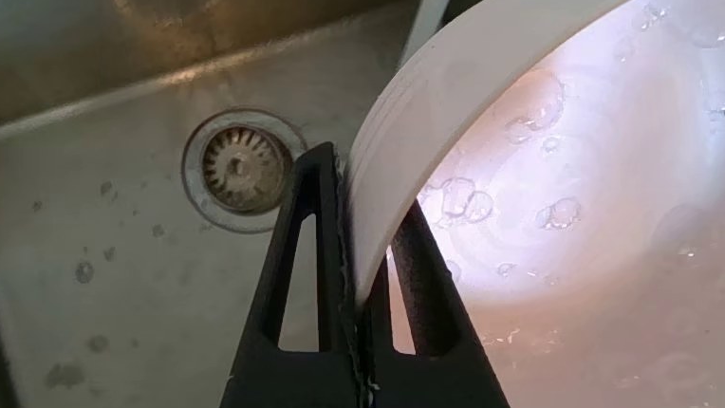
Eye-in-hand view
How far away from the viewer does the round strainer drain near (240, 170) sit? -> Around 55.8 centimetres
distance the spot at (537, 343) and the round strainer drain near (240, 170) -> Around 41.1 centimetres
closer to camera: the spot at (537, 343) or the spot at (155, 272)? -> The spot at (537, 343)
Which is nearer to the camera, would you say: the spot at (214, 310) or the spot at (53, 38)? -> The spot at (53, 38)
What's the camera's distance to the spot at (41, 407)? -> Around 45.8 centimetres
